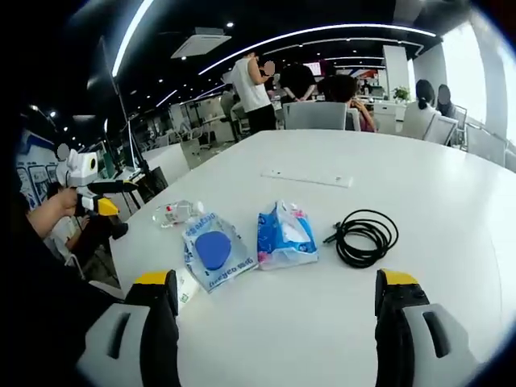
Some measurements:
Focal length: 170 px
The blue packet at (285, 237) measures 11.1 centimetres across.
The z-distance from the camera to the blue disc at (212, 245) is 35.5 centimetres.
Looking through the camera, the blue packet at (285, 237) is about 27.6 centimetres away.
